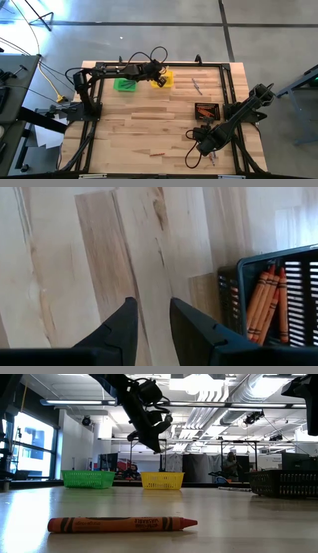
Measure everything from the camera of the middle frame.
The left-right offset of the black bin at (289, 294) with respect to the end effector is 16.9 centimetres to the right.
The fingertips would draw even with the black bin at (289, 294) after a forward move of 11.7 centimetres.
